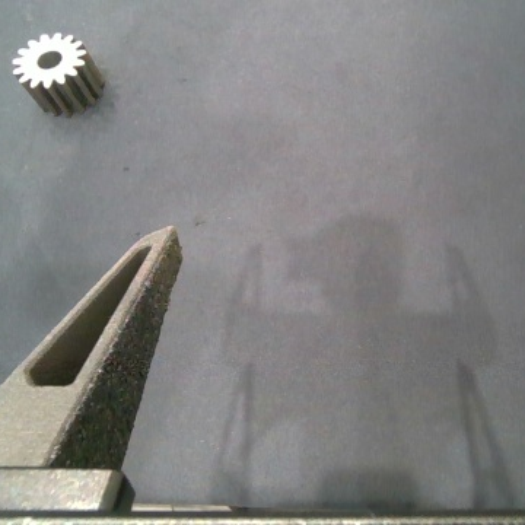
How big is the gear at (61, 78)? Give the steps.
True size ≈ 4.8 cm
Endpoints: (34, 39), (83, 108)
Size in pixels = sqrt((83 - 34)^2 + (108 - 39)^2) = 85 px
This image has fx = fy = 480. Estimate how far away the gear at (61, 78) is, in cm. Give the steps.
Depth = focal length * true size / size in pixels = 480 * 4.8 / 85 = 27.1 cm
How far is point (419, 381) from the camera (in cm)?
22.4
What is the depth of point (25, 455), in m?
0.066
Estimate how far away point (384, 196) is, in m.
0.262
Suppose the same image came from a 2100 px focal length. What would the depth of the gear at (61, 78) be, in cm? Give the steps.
Depth = focal length * true size / size in pixels = 2100 * 4.8 / 85 = 118.6 cm
